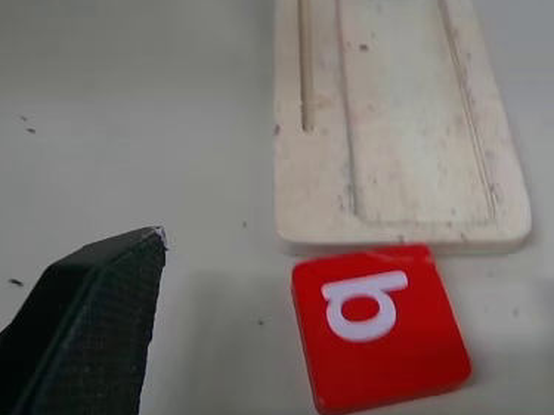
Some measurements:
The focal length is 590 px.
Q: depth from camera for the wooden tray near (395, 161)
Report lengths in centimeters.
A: The wooden tray near (395, 161) has a depth from the camera of 14.0 cm.
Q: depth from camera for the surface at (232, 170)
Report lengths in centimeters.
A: The surface at (232, 170) has a depth from the camera of 14.2 cm.
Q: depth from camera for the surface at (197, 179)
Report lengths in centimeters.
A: The surface at (197, 179) has a depth from the camera of 14.0 cm.
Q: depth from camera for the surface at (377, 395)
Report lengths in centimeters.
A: The surface at (377, 395) has a depth from the camera of 10.8 cm.
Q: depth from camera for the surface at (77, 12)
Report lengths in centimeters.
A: The surface at (77, 12) has a depth from the camera of 17.1 cm.
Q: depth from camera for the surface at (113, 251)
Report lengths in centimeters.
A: The surface at (113, 251) has a depth from the camera of 8.3 cm.
